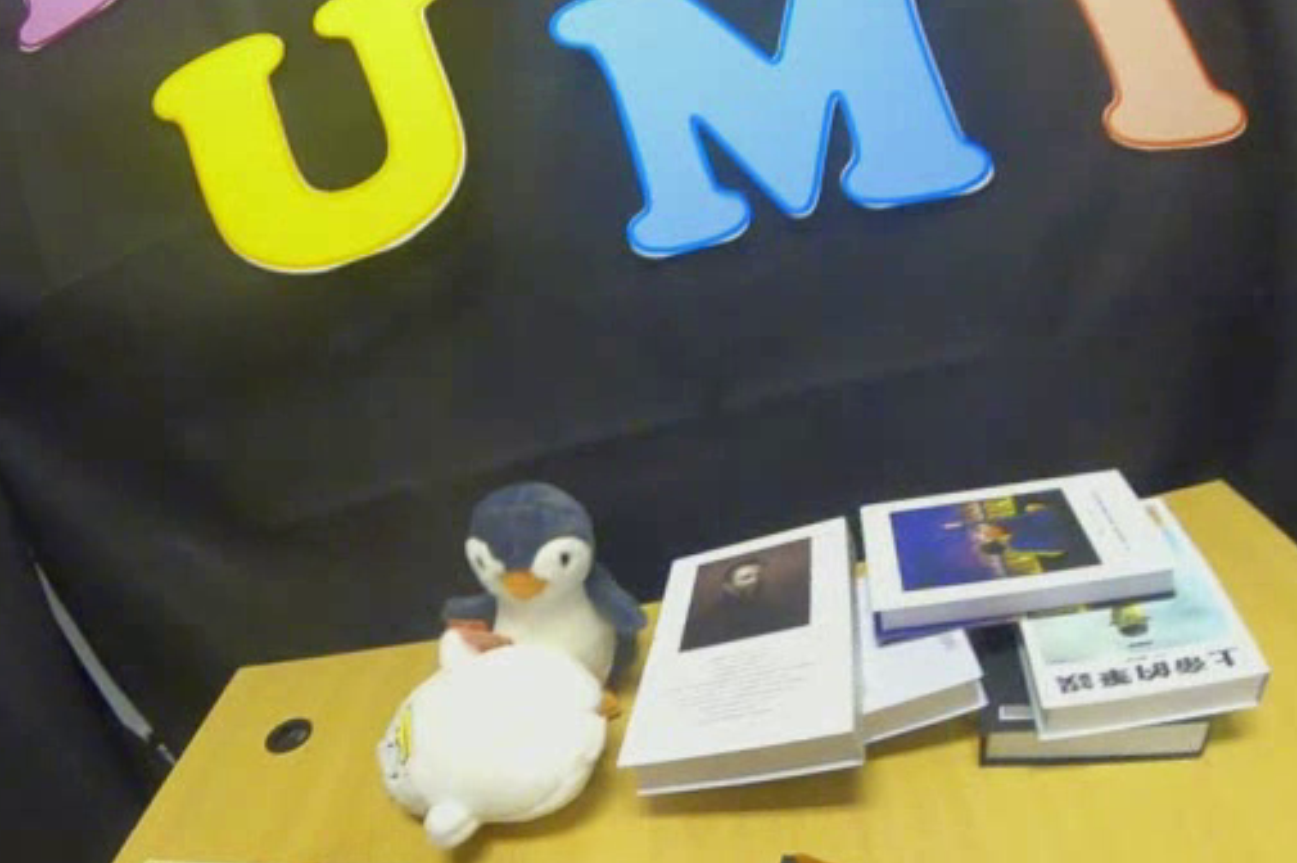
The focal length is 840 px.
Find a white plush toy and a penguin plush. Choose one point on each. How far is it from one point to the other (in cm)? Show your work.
White plush toy: at (494, 735), depth ≈ 59.7 cm
Penguin plush: at (550, 602), depth ≈ 68.7 cm
Offset across the image ≈ 11.3 cm
Depth offset = 68.7 − 59.7 = 9.0 cm
Straight-line distance = √(offset across the image² + depth offset²) = √(11.3² + 9.0²) = 14.4 cm
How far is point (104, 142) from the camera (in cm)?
73.0
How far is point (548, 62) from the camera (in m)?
0.648
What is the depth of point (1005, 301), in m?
0.693
